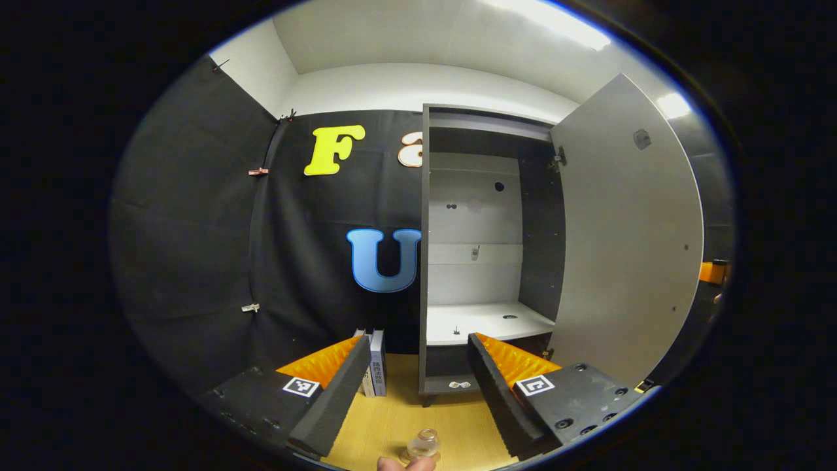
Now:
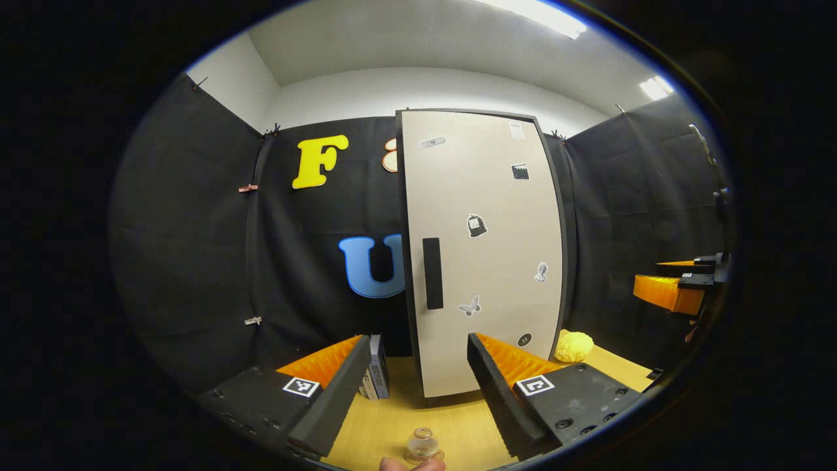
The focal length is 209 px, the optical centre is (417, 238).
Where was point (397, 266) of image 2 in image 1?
[405, 261]
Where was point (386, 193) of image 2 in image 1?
[399, 187]
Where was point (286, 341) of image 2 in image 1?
[282, 330]
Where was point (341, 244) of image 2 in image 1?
[349, 235]
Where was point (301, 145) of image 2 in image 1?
[316, 132]
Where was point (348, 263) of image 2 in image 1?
[354, 255]
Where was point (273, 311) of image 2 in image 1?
[272, 299]
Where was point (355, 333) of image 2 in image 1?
[356, 329]
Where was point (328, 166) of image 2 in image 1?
[342, 155]
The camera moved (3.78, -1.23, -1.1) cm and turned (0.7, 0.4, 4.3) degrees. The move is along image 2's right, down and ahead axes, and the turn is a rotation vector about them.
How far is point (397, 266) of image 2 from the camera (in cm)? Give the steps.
In image 1: (405, 261)
Lens distortion: small
Without the rotation = (405, 261) rotated by (-0.7, -0.4, -4.3) degrees = (405, 264)
Disparity in x = 405 − 397 = 8 px, too small to triangulate
Depth by eye ≈ 87.2 cm
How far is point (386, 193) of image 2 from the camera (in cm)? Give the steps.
In image 1: (399, 187)
Lens distortion: small
Without the rotation = (399, 187) rotated by (-0.7, -0.4, -4.3) degrees = (394, 191)
Disparity in x = 394 − 386 = 8 px, too small to triangulate
Depth by eye ≈ 91.2 cm
